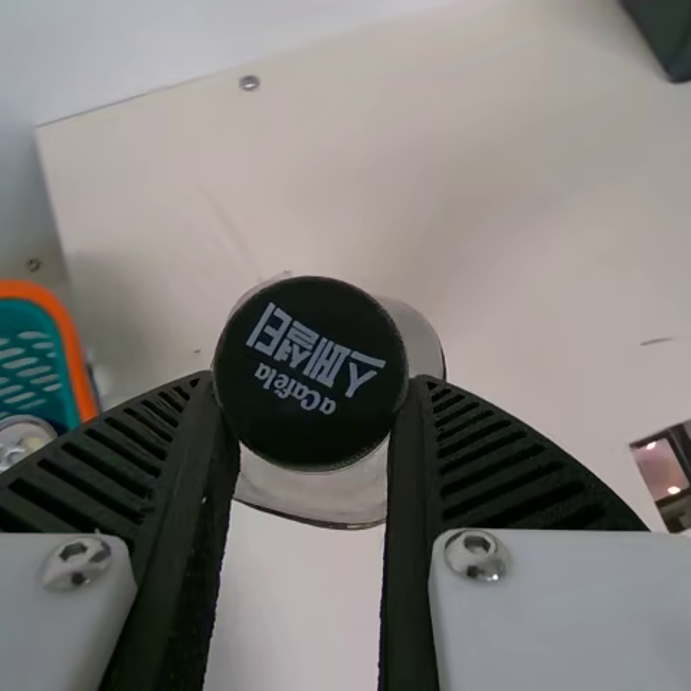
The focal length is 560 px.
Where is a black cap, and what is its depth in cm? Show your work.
Location: (310, 366)
Endpoints: (213, 373), (406, 373)
Size in pixels = 406 − 213 = 193 px
Real size ≈ 3.7 cm
Depth = focal length × real size / size in pixels = 560 × 3.7 / 193 = 10.7 cm
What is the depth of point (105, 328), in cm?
38.6
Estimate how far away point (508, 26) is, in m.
0.459
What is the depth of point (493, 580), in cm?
6.4
